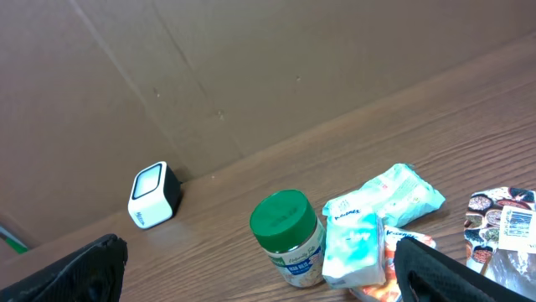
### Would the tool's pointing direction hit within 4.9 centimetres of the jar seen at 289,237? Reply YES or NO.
NO

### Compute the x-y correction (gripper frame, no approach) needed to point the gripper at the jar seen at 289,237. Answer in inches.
right: 0.8 inches, then down: 4.3 inches

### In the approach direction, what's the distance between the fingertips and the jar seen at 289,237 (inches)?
4.9 inches

